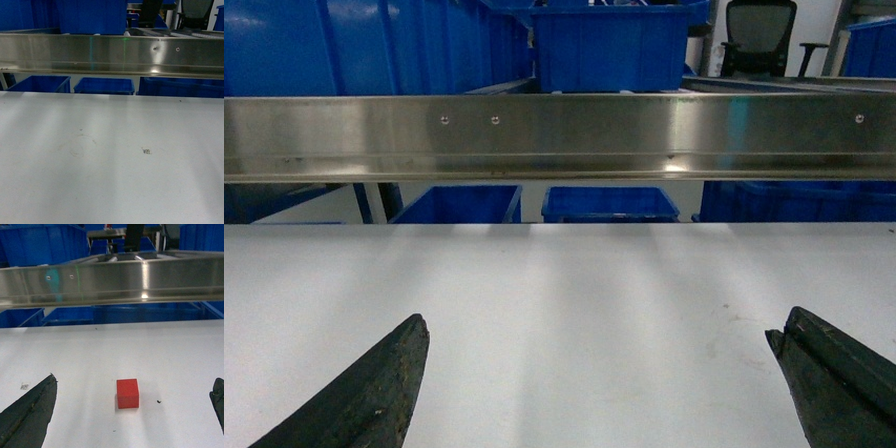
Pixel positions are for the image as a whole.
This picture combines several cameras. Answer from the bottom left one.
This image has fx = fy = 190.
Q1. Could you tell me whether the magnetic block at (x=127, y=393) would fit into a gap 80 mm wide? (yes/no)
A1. yes

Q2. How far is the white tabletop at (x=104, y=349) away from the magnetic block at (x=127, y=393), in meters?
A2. ~0.175 m

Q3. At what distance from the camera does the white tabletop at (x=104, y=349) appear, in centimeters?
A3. ~45.7 cm

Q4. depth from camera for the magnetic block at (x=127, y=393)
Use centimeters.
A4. ~30.0 cm

